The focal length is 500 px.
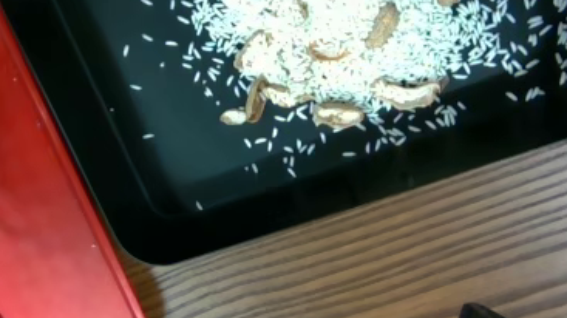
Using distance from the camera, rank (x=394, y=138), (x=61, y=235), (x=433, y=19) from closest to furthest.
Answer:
(x=433, y=19)
(x=394, y=138)
(x=61, y=235)

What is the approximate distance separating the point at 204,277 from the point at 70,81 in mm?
149

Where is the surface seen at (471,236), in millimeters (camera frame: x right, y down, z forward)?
(108, 45, 313)

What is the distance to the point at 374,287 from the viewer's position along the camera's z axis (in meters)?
0.323

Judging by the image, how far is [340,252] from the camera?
31.6 centimetres

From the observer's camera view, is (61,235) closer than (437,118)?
No

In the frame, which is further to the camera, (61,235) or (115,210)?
(61,235)

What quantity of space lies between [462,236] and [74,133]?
23.0cm

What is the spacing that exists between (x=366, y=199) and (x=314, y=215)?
2.8 cm

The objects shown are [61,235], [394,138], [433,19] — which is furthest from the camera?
[61,235]

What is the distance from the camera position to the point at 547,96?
281 millimetres

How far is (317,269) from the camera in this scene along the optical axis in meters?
0.320

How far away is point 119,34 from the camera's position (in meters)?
0.270

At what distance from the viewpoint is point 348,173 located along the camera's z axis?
0.293 meters

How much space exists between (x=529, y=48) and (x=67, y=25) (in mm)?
248

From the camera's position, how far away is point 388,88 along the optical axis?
277 millimetres

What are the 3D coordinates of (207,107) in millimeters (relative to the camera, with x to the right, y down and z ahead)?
(-44, -30, 283)

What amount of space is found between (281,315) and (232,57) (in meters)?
0.169

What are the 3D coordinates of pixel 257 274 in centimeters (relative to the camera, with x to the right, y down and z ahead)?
(-1.8, 7.3, 32.1)

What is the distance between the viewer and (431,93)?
0.278 m

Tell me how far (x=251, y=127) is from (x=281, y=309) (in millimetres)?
124

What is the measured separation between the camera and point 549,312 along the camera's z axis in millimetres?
328

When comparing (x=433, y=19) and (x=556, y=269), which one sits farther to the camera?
(x=556, y=269)
